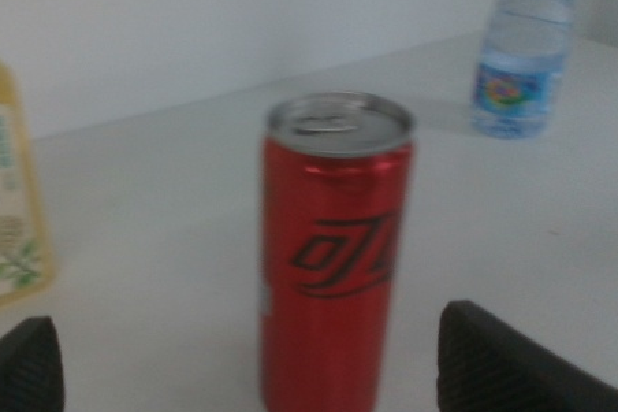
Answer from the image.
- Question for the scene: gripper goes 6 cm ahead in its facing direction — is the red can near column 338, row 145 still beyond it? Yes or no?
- Yes.
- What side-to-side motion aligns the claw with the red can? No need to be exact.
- 3 cm to the right.
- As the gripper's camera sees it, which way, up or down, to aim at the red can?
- Up.
